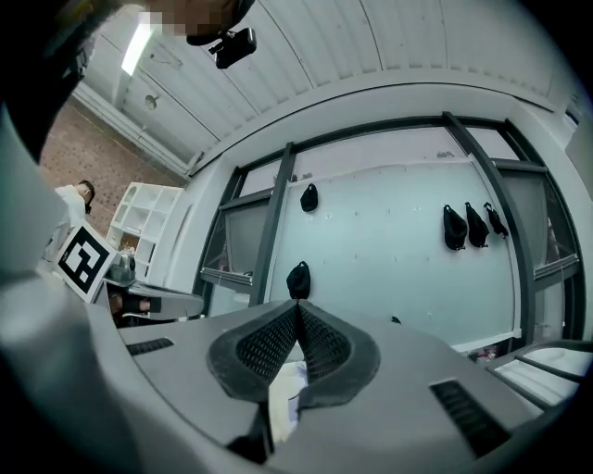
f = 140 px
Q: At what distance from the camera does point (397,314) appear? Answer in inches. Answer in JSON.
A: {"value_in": 22.1}
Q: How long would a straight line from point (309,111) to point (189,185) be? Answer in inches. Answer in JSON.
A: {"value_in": 90.2}
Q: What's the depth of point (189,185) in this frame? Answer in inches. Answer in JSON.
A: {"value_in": 81.6}
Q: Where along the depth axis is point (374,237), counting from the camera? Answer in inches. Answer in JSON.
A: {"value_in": 30.2}
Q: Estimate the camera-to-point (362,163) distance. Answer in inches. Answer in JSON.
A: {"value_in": 40.2}
